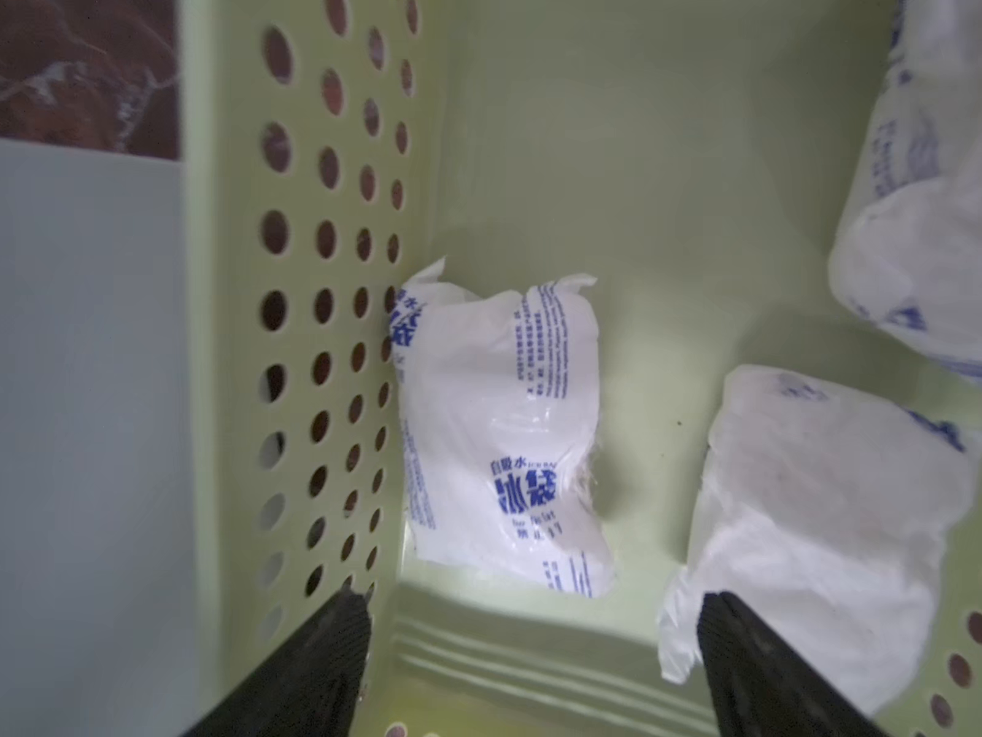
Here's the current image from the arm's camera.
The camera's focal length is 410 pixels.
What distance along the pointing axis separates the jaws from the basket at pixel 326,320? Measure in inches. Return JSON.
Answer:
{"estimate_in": 1.4}
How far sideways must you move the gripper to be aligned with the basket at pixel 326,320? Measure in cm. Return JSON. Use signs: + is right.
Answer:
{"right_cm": -5.3}
